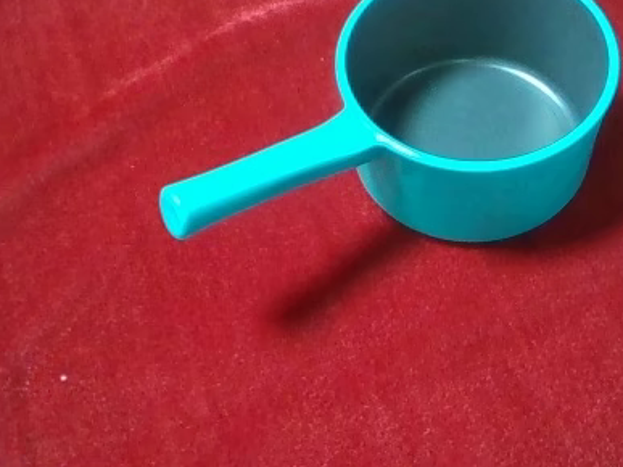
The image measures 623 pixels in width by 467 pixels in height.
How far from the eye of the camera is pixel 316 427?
38.4cm

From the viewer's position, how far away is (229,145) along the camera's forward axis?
0.46 m

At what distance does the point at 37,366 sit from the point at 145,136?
119mm

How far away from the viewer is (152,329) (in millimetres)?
410

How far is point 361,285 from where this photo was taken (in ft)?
1.36

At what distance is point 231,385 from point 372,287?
0.07 meters

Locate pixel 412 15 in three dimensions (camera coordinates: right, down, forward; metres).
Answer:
(0.045, -0.097, 0.435)

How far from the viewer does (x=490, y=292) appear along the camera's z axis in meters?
0.41

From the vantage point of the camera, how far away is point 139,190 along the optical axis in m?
0.45

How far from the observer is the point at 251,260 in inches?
16.68

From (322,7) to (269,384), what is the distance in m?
0.20

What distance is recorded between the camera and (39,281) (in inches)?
16.78

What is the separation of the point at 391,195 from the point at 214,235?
0.264 feet

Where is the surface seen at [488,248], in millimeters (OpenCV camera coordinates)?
(76, 7, 419)

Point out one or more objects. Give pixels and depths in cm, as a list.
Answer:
- saucepan (480, 102): 45.2 cm

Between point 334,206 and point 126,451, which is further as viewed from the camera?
point 334,206

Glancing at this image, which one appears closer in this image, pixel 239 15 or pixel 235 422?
pixel 235 422

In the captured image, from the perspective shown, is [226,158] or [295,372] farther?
[226,158]
